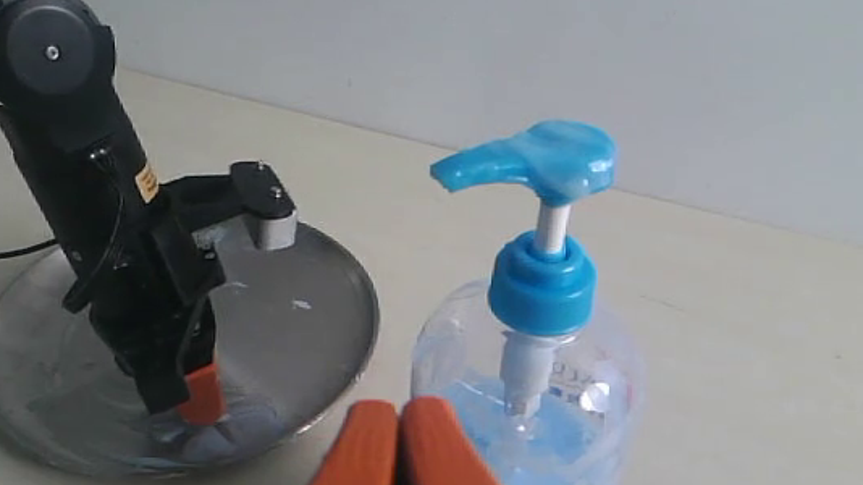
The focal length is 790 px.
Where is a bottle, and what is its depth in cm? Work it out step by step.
Location: (537, 366)
Edge pixels: (422, 332), (635, 352)
Size in pixels = √((635 − 422)² + (352 − 332)²) = 214 px
True size ≈ 7.8 cm
Depth = focal length × true size ÷ size in pixels = 790 × 7.8 ÷ 214 = 28.8 cm
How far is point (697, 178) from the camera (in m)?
0.68
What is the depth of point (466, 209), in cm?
68.5
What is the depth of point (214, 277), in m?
0.42
